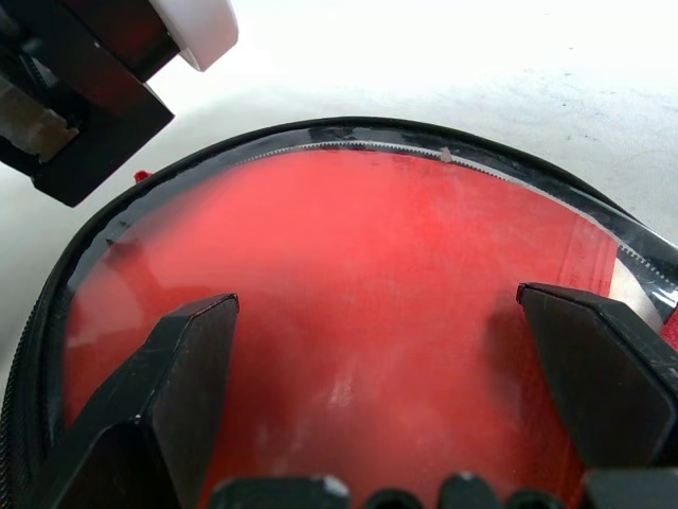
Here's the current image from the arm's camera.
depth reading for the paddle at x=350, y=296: 11.5 centimeters
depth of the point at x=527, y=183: 14.0 centimeters
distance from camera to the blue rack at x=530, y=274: not found
